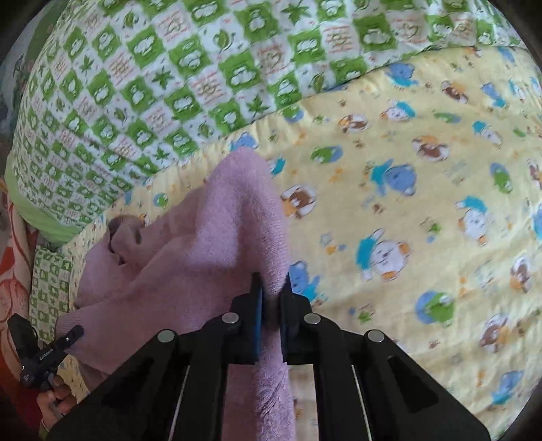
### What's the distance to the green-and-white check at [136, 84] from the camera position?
~6.5 inches.

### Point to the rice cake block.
Not in frame.

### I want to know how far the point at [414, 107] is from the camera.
~5.4 inches.

